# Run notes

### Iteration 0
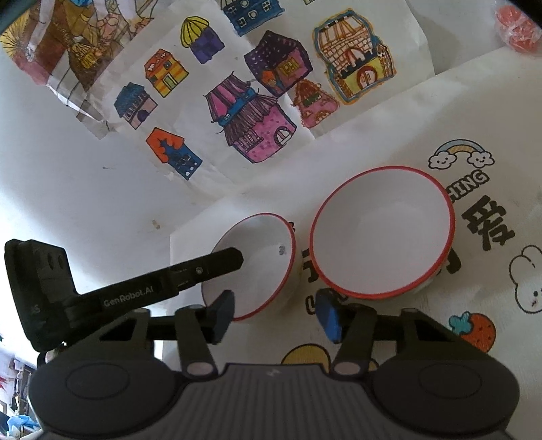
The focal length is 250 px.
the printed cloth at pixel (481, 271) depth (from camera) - 0.12 meters
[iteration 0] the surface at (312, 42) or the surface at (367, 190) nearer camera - The surface at (367, 190)

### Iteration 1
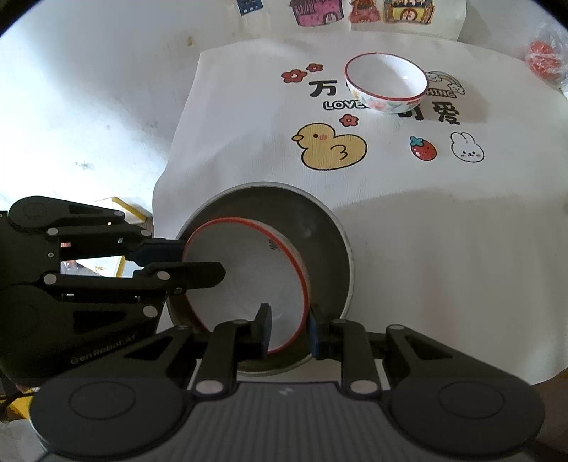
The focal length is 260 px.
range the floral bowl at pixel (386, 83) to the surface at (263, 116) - 0.15 meters

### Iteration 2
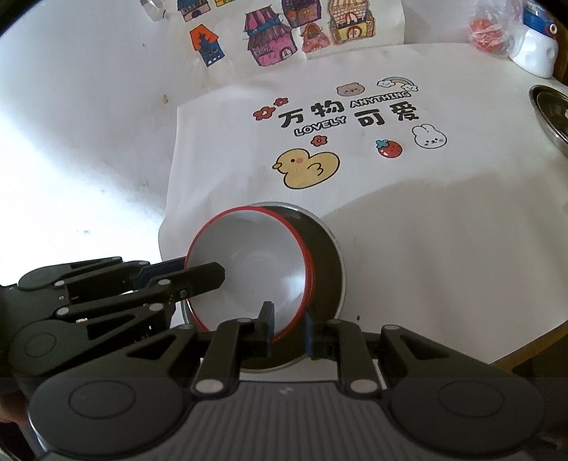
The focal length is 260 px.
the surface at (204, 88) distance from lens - 0.40 meters
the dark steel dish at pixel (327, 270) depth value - 0.15 meters
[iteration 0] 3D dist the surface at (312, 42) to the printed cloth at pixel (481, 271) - 0.26 meters
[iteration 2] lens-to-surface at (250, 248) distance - 0.17 meters
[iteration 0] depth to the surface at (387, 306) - 0.14 meters
